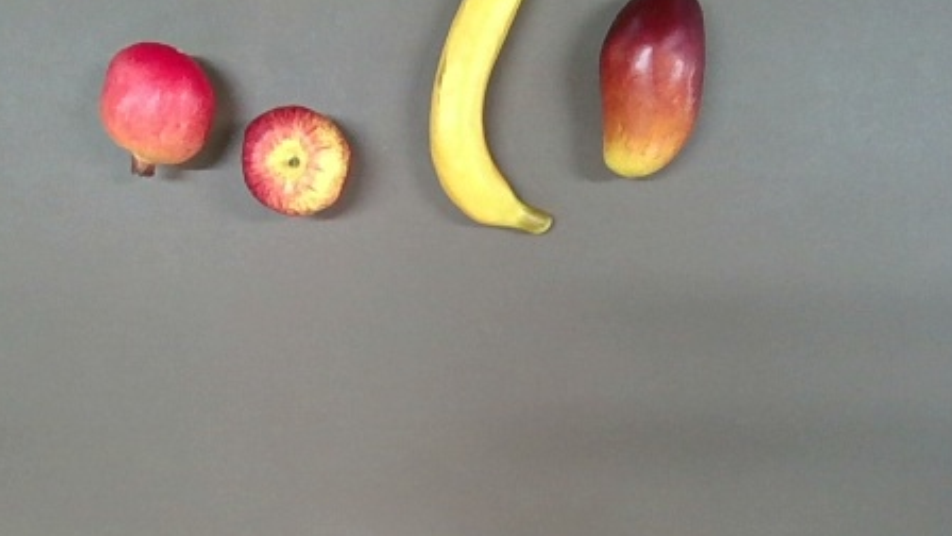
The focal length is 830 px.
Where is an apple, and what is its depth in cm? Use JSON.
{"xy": [296, 149], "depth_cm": 54.3}
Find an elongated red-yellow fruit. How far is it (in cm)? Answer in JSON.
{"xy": [655, 39], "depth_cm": 51.5}
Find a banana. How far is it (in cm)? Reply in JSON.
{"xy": [474, 186], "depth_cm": 56.8}
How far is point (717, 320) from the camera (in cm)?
60.9
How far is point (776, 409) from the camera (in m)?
0.621
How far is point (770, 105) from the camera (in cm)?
57.4
